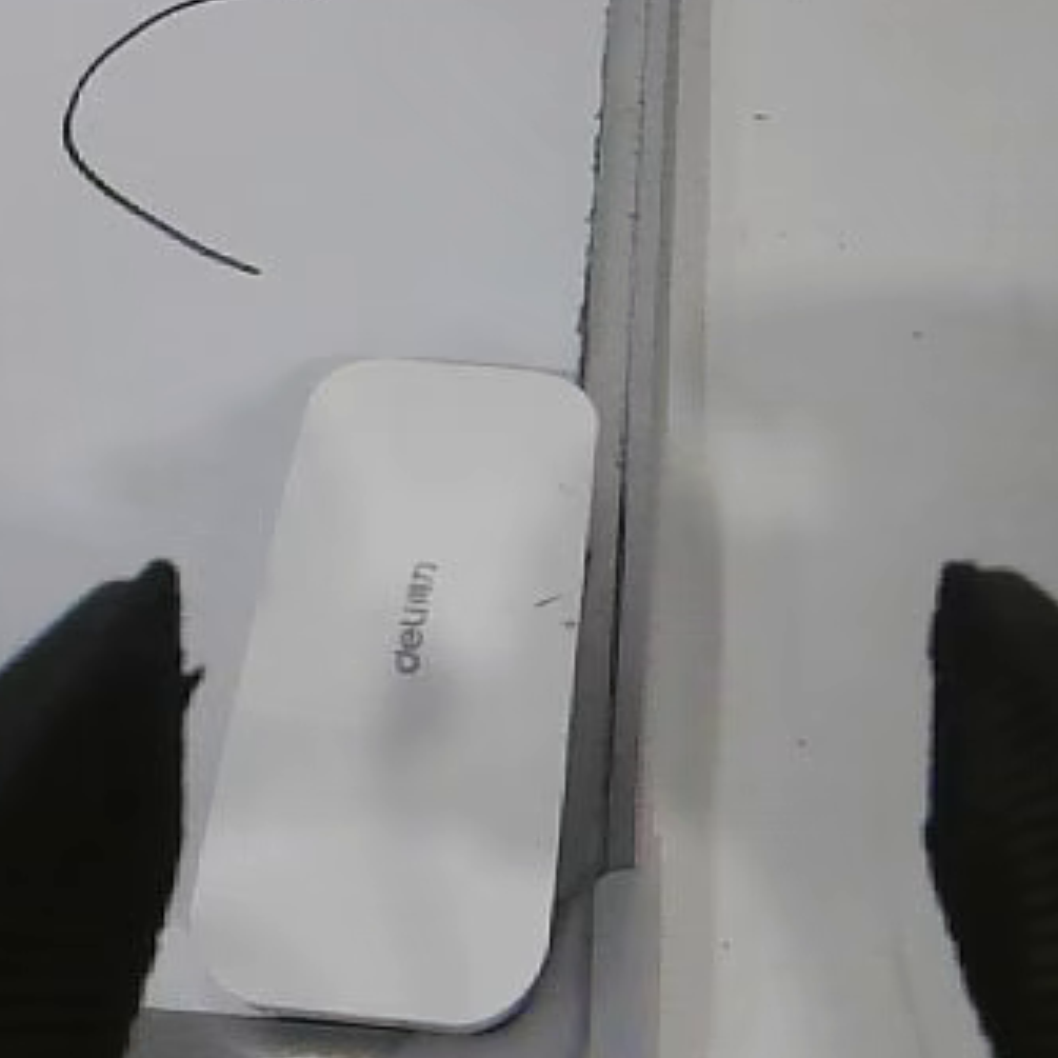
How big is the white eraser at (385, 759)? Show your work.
Physical size ≈ 13.7 cm
Edges: (359, 1020), (425, 360)
Size in the image = √((425 - 359)² + (1020 - 360)²) = 663 px
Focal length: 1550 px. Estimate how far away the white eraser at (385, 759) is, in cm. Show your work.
Distance from the camera = focal length · physical size / size in the image = 1550 · 13.7 / 663 = 32.0 cm
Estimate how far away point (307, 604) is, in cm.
30.2
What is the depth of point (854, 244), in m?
0.41
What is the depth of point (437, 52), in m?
0.44
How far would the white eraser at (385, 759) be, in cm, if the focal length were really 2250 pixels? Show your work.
Distance from the camera = focal length · physical size / size in the image = 2250 · 13.7 / 663 = 46.5 cm
